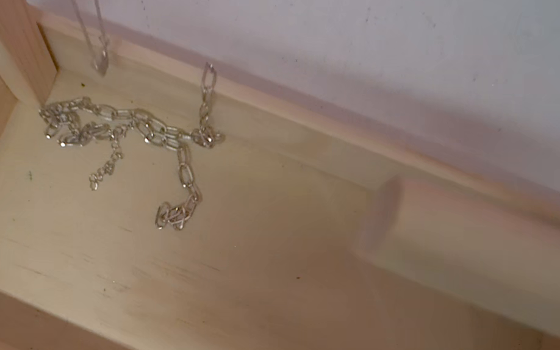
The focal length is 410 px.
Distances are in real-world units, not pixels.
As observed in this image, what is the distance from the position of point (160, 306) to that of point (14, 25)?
134mm

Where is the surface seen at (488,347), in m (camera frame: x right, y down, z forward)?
(0.096, 0.080, 0.229)

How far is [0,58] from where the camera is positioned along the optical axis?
0.16 m

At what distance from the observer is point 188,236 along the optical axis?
0.664ft

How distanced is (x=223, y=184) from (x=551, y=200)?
16.6 centimetres

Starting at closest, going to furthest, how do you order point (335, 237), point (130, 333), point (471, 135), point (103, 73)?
point (130, 333), point (103, 73), point (335, 237), point (471, 135)

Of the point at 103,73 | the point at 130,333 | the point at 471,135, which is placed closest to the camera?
the point at 130,333

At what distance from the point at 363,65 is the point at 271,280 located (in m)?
0.12

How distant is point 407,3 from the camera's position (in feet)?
0.89

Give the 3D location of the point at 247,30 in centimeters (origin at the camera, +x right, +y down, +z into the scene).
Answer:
(-2.1, -7.3, 24.4)

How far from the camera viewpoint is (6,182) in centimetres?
18.4

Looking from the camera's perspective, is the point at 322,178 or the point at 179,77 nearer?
the point at 179,77

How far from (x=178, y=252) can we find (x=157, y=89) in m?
0.08

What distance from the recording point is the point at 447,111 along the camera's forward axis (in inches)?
10.25

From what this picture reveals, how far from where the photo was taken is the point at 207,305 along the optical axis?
0.20m

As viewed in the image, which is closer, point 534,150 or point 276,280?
point 276,280

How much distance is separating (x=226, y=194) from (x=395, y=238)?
0.15 meters

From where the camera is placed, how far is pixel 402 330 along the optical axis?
22.0 cm

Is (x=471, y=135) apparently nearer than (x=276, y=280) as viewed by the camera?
No

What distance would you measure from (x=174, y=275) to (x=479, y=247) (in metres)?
0.15

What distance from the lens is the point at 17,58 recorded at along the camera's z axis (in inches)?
6.47

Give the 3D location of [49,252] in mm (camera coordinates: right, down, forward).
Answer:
(-114, 34, 180)

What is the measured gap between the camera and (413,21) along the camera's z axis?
0.887 feet
